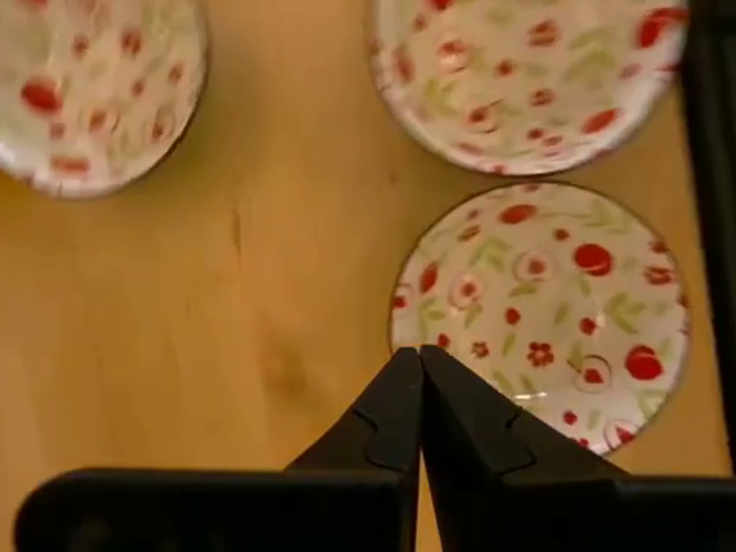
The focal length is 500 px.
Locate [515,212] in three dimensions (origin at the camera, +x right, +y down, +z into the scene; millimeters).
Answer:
(74, -32, 251)

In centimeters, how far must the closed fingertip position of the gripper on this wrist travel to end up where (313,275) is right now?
17.1

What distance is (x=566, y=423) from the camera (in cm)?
25.5

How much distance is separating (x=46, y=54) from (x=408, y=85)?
0.186 meters

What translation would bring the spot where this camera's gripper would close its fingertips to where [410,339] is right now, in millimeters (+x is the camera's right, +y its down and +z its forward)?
(15, 13, 152)

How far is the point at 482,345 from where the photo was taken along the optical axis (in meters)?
0.264

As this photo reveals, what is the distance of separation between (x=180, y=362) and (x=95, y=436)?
0.069 metres

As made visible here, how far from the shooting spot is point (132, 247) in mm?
279

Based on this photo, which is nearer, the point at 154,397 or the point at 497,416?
the point at 497,416

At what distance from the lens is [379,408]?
0.073 meters

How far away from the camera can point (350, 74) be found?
269 millimetres

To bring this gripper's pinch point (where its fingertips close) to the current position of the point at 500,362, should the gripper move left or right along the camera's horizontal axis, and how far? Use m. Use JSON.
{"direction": "right", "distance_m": 0.063}

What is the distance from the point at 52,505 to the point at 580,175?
0.274 m

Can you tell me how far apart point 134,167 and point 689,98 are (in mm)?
278

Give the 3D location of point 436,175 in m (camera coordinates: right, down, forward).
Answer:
(0.037, -0.054, 0.271)

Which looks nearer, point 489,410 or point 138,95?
point 489,410

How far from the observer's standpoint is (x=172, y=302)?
10.98 inches

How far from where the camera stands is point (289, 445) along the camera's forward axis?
282 millimetres

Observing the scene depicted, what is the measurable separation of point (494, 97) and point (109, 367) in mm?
258

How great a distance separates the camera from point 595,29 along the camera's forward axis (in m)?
0.237

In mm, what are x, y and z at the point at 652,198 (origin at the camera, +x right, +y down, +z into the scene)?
(148, -40, 260)

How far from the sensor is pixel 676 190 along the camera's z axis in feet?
0.849

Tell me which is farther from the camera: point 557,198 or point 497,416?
point 557,198

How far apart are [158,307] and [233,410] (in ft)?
0.239

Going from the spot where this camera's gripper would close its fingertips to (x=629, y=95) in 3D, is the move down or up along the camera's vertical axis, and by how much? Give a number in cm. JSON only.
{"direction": "up", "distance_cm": 9.9}
